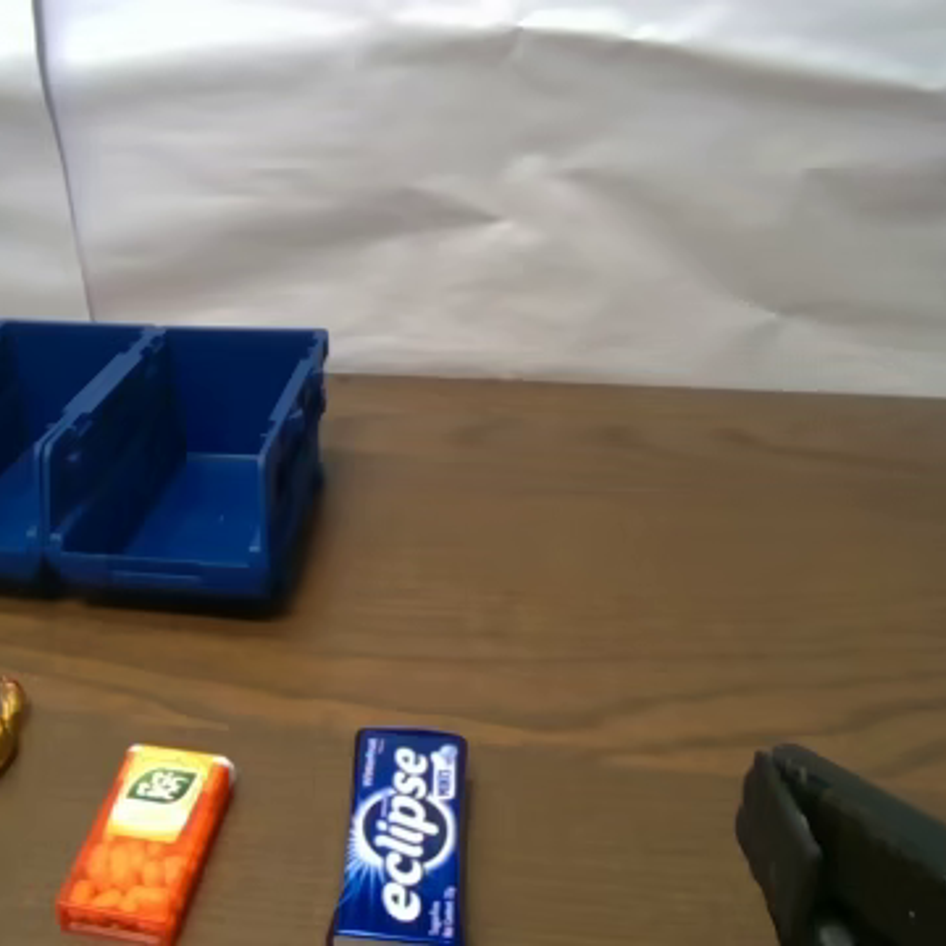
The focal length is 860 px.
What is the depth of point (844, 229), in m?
0.538
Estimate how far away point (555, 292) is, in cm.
57.8
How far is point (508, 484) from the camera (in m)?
0.490
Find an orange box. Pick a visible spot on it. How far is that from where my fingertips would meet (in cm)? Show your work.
Where the fingertips would meet: pixel (352, 745), depth ≈ 9.9 cm
Orange box: pixel (135, 871), depth ≈ 26.3 cm
Forward = object depth − fingertip depth = 26.3 − 9.9 = 16.4 cm
Right of the fingertips ≈ -6.6 cm
Down from the fingertips ≈ 8.9 cm
Total distance = √(forward² + right² + down²) = √(16.4² + (-6.6)² + 8.9²) = 19.8 cm
